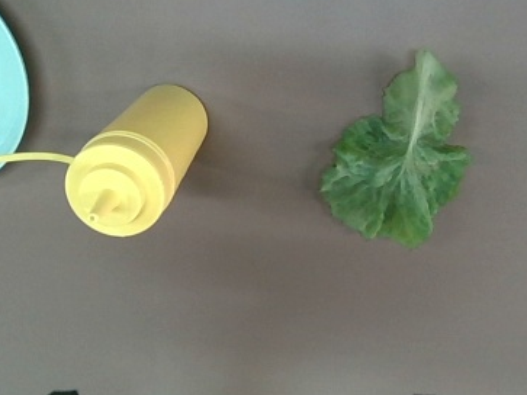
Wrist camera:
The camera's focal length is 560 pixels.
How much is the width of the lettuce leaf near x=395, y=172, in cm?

About 10.3 cm across.

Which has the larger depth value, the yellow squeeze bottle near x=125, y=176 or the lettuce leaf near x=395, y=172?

The lettuce leaf is the farther one.

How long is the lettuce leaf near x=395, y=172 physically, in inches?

Estimated 6.1 in.

